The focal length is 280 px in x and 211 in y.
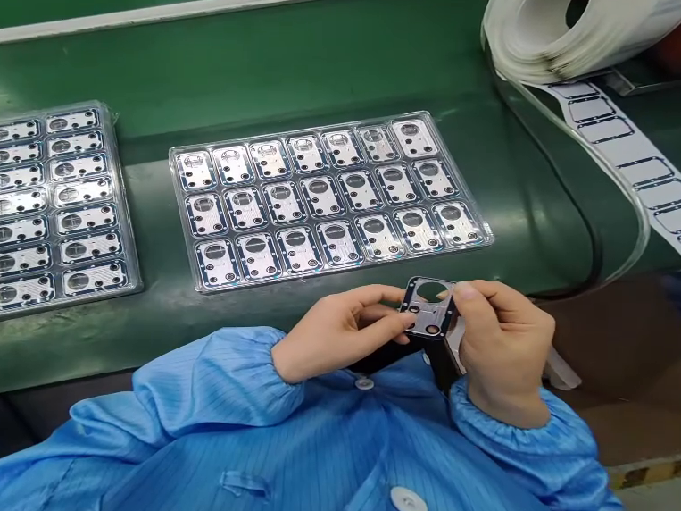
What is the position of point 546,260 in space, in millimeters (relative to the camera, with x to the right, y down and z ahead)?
(222, 8, 366)

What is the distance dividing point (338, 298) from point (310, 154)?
0.230m

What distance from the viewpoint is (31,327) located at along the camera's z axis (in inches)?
9.34

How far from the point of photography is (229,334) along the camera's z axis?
22.8 centimetres

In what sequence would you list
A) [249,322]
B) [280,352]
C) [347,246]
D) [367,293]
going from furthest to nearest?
[347,246]
[249,322]
[367,293]
[280,352]

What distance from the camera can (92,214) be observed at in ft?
0.864

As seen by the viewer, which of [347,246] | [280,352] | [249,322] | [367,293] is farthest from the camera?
[347,246]

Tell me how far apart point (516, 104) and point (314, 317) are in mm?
430

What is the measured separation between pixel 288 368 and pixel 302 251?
0.152 meters

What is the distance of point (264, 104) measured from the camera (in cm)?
37.5

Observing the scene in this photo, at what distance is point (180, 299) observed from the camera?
27.2 centimetres

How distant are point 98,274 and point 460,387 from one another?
39.0cm

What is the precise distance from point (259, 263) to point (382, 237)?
138 mm

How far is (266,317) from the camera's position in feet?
0.933

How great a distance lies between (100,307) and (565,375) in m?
1.033

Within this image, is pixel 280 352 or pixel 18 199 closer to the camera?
pixel 280 352

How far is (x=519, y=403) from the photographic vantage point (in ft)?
0.788

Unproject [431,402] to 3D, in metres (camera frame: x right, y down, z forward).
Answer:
(0.105, 0.236, 0.373)

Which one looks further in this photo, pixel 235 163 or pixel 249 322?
pixel 235 163

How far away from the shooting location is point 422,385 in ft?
1.299

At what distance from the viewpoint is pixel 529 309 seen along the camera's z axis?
0.232m

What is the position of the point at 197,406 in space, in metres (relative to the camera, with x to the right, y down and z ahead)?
(-0.103, 0.144, 0.188)
